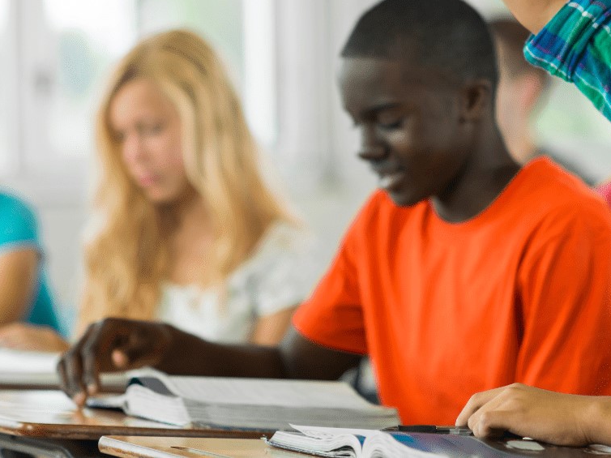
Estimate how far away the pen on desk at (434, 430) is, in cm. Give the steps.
Endpoints: (386, 429), (472, 433)
Real span ≈ 8.3 cm
Span in the image = sqrt((472 - 386)^2 + (433 - 429)^2) = 86 px
Focal length ≈ 2730 px
Depth = focal length * real span / span in the image = 2730 * 8.3 / 86 = 263.5 cm
